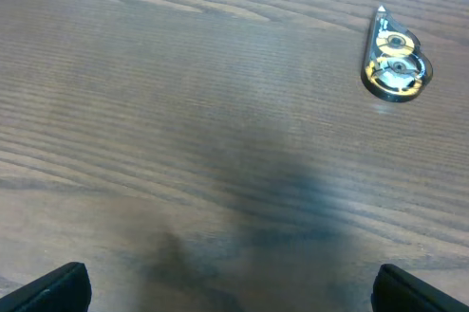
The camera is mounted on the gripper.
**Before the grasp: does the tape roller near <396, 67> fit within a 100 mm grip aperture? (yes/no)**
yes

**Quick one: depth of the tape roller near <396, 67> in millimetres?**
about 225 mm

